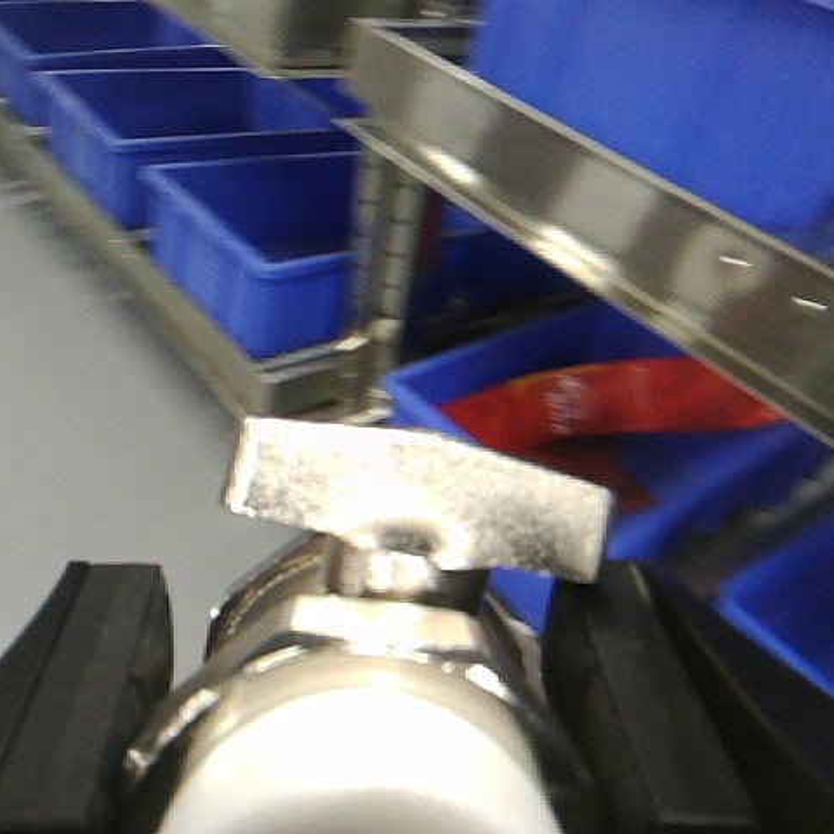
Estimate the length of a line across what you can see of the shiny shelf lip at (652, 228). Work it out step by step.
Physical size ≈ 10.2 cm
Opposite edges: (607, 299), (678, 188)
Size in pixels = √((678 − 607)² + (299 − 188)²) = 132 px
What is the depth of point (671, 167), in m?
0.638
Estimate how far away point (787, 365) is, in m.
0.617
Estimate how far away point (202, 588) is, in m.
1.363
